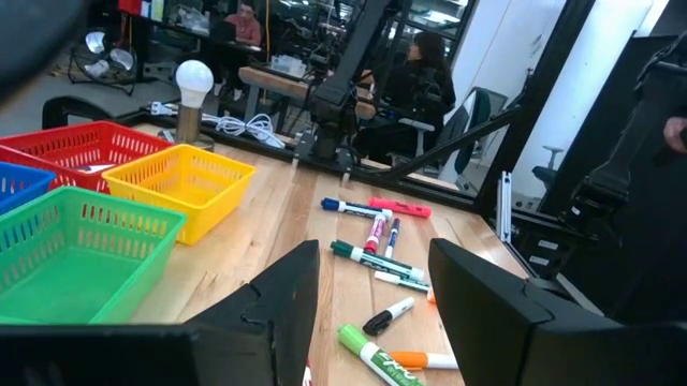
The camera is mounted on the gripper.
Sliding the camera sideways to get the yellow basket near <185, 180> out of the shot quickest, which way should it move, left or right?
right
Which half of the picture (right or left) would you mask so that the part of the yellow basket near <185, 180> disappears?
left
